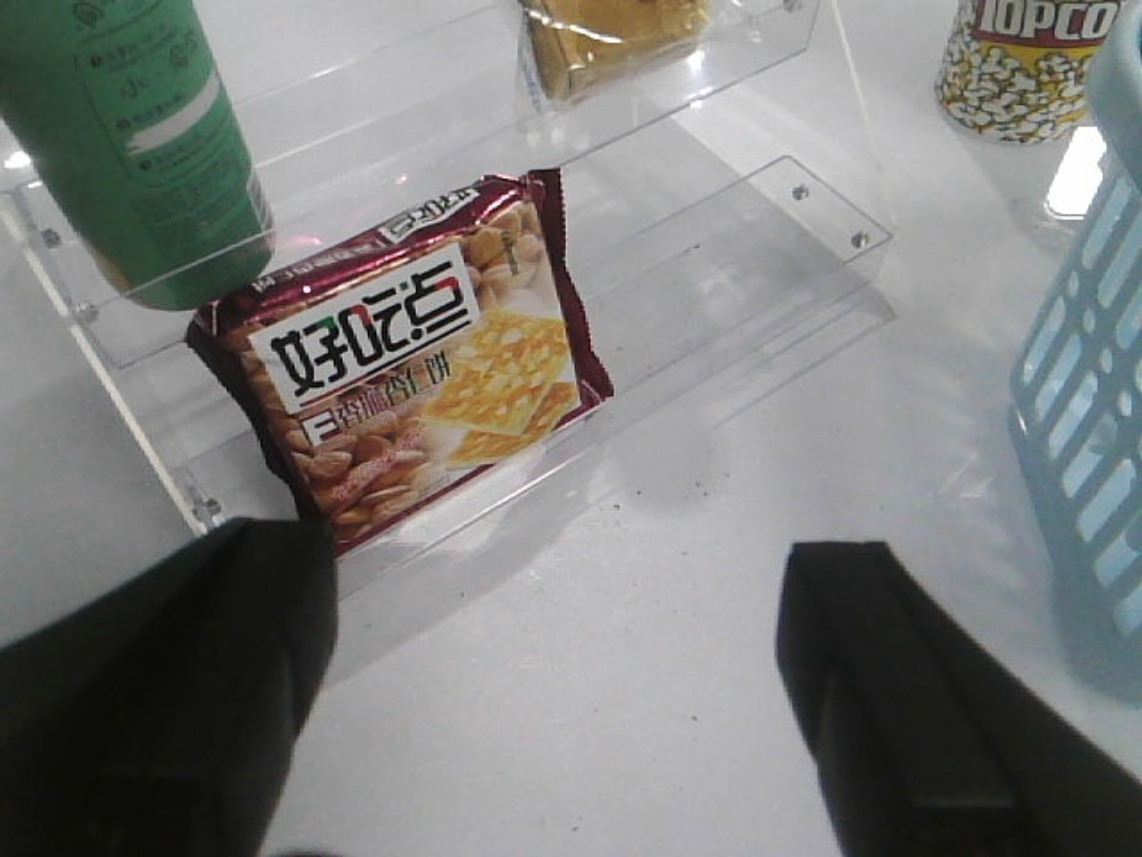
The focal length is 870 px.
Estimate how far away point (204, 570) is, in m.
0.095
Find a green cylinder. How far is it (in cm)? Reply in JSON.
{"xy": [134, 134], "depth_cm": 26.8}
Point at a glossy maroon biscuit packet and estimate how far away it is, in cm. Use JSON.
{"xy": [402, 349], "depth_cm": 32.4}
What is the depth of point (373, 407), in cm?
32.9
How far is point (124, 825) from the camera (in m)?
0.069
